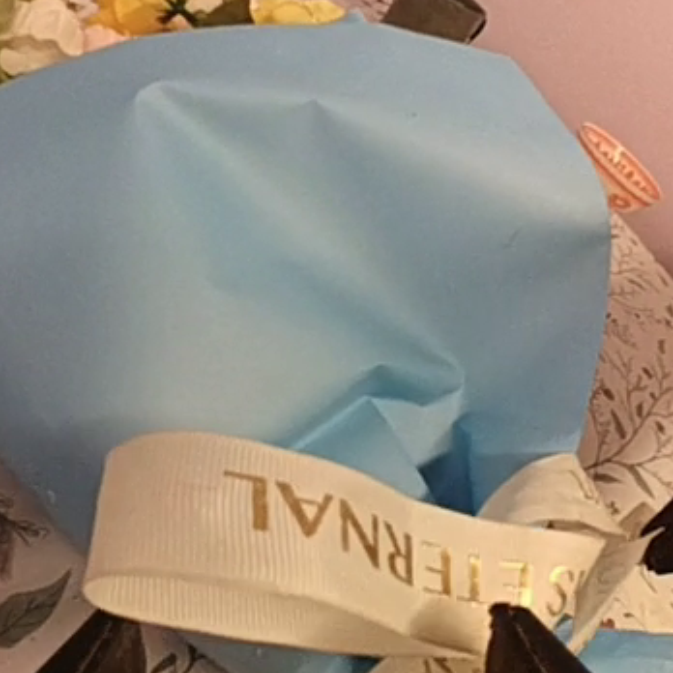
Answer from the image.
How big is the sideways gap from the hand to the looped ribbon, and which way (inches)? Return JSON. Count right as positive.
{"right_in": -0.5}

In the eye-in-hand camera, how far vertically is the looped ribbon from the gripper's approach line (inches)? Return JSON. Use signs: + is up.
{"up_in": 0.6}

